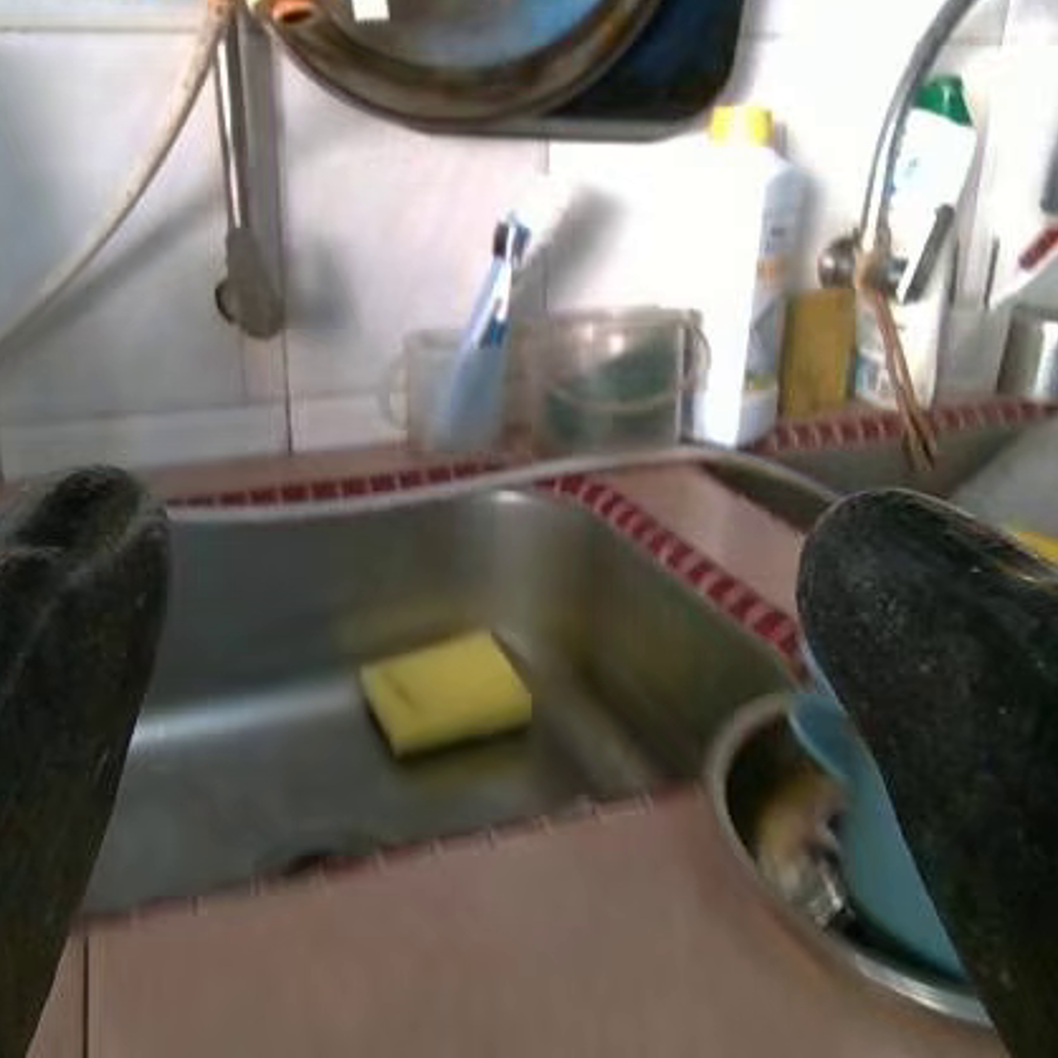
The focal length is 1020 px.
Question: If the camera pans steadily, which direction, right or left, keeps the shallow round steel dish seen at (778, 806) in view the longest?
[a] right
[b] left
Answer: [a] right

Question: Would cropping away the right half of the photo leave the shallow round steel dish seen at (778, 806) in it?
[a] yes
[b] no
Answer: [b] no

